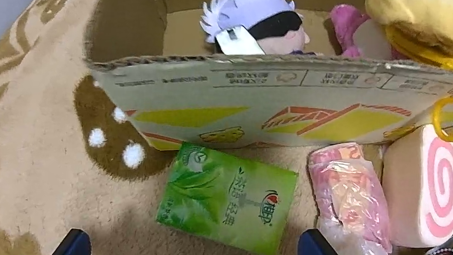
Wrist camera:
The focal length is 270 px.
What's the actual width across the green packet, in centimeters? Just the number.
5.2
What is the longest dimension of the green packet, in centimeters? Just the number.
7.5
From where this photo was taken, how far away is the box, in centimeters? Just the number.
11.6
